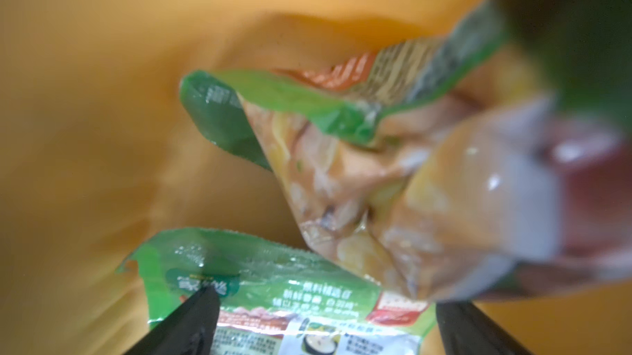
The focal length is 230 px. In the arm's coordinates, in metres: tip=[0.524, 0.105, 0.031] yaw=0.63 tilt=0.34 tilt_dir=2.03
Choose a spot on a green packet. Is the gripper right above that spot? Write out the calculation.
Green packet: pixel (304, 316)
Where the gripper would land: (326, 296)
Error right in the image ≈ -0.010 m
Error up in the image ≈ -0.012 m
Image right, in the arm's axes = (cos(yaw), sin(yaw)) = (cos(0.63), sin(0.63)) = (0.808, 0.589)
Image up, in the arm's axes = (-sin(yaw), cos(yaw)) = (-0.589, 0.808)
Move = error right × image right + error up × image up = -0.010 × (0.808, 0.589) + (-0.012) × (-0.589, 0.808) = (-0.001, -0.016) m
Target = tip + move = (0.524, 0.105) + (-0.001, -0.016) = (0.523, 0.089) m
Length of the move = √((-0.001)² + (-0.016)²) = 0.016 m
Lined up (within 0.02 m)? 0.016 < 0.02, so yes
